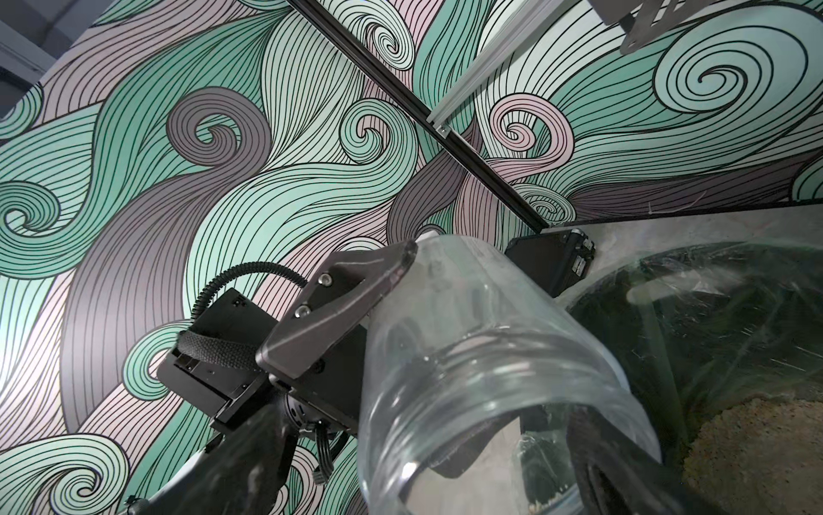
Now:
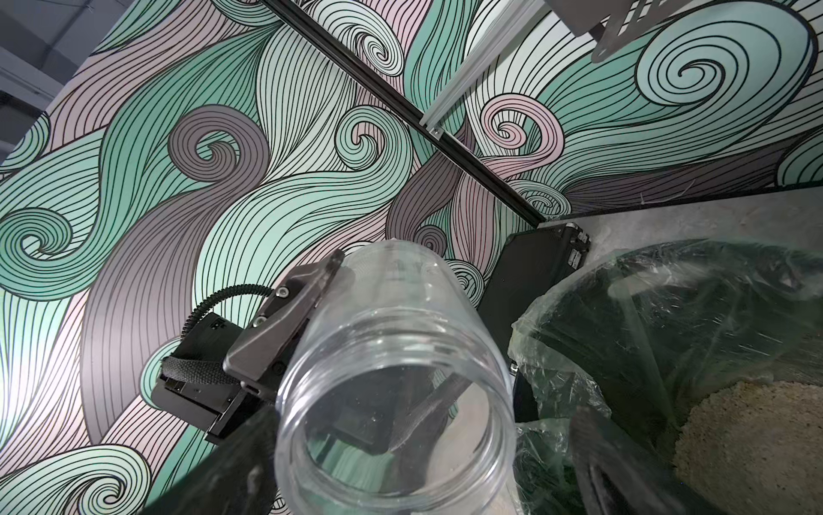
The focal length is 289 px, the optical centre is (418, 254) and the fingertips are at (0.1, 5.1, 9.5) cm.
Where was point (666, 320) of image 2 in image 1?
[689, 329]
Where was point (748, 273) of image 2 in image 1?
[795, 279]
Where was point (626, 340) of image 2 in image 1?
[642, 349]
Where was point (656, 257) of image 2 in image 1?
[684, 260]
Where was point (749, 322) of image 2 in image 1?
[788, 334]
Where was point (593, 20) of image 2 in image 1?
[624, 10]
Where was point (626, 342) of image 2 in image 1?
[641, 351]
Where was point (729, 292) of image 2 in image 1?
[767, 301]
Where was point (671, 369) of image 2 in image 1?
[687, 382]
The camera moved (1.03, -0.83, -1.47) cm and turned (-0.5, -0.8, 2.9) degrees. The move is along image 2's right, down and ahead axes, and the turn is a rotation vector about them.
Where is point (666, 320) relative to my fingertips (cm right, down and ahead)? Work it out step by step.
In image 1: (689, 329)
Lens distortion: small
Without the rotation = (689, 329) rotated by (0.5, 0.8, -2.9) degrees = (700, 313)
Disparity in x = 700 − 666 = 34 px
Pixels from centre = 700 − 418 = 282 px
Depth = (focal length × move right − pixels from centre × move ahead) ÷ disparity = (289 × 1.03 − 282 × (-1.47)) ÷ 34 = (297.67 − (-414.54)) ÷ 34 = 712.21 ÷ 34 = 20.9 cm
Right of the camera ≈ 17.9 cm
Down from the camera ≈ 4.5 cm
Offset = (right, down, depth) − fingertips = (17.9, 4.5, 20.9) − (0.1, 5.1, 9.5) = (17.8, -0.6, 11.4) cm
Is that point where the fingertips would close? no
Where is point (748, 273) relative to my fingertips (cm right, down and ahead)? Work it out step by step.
In image 1: (795, 279)
Lens distortion: small
Without the rotation = (795, 279) rotated by (0.5, 0.8, -2.9) degrees = (807, 257)
Disparity in x = 807 − 748 = 59 px
Pixels from centre = 807 − 418 = 389 px
Depth = (focal length × move right − pixels from centre × move ahead) ÷ disparity = (289 × 1.03 − 389 × (-1.47)) ÷ 59 = (297.67 − (-571.83)) ÷ 59 = 869.5 ÷ 59 = 14.7 cm
Right of the camera = (x − centre x) × depth ÷ focal length = (748 − 418) × 14.7 ÷ 289 = 16.8 cm
Down from the camera = (y − centre y) × depth ÷ focal length = (273 − 254) × 14.7 ÷ 289 = 1.0 cm
Offset = (right, down, depth) − fingertips = (16.8, 1.0, 14.7) − (0.1, 5.1, 9.5) = (16.7, -4.1, 5.2) cm
Is that point where the fingertips would close? no
